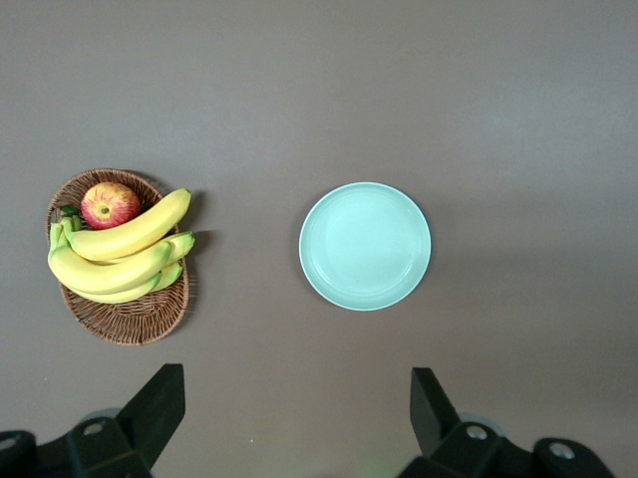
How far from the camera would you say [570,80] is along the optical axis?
1.827 ft

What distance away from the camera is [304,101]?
0.570 metres

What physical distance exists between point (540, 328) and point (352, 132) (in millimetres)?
437

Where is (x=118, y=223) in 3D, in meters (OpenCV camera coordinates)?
(-0.286, -0.028, 0.538)

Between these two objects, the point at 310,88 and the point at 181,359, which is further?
the point at 181,359

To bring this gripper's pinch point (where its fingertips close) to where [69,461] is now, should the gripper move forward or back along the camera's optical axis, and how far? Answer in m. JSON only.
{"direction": "back", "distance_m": 0.069}

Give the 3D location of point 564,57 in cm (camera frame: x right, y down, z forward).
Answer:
(34.9, -26.8, 55.1)

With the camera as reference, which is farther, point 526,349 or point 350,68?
point 526,349

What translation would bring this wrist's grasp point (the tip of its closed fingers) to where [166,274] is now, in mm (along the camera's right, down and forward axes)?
(-216, -17, 398)

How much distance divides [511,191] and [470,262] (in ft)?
0.410

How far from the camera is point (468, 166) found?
22.96 inches

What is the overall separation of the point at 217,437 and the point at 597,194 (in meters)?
0.743

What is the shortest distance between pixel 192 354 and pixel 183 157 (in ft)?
1.065

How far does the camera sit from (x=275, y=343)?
0.644 m

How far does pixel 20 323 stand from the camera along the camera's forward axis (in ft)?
2.122

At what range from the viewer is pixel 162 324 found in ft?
2.018

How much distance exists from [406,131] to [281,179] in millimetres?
201

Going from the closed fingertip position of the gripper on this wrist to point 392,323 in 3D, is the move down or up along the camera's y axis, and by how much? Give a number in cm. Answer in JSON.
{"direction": "down", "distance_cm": 6.8}

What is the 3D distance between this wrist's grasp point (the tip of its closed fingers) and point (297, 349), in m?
0.495

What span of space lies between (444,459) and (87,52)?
2.260 feet

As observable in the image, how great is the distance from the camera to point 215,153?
0.587 m

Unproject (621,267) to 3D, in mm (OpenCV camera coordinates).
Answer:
(472, 38, 604)

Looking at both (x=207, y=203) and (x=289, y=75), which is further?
(x=207, y=203)

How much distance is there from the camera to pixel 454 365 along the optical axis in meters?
0.642

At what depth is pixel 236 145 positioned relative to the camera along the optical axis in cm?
58.5
